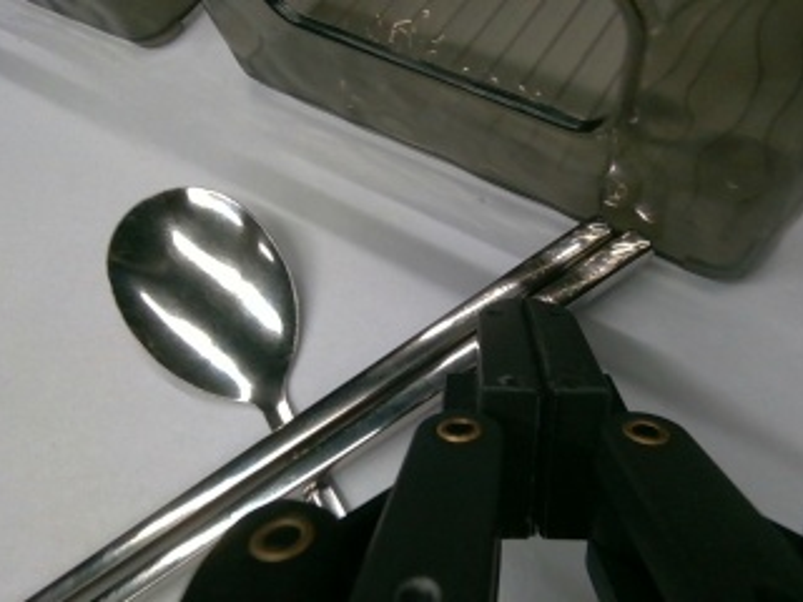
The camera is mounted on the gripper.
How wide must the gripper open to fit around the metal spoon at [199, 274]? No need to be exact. 3 cm
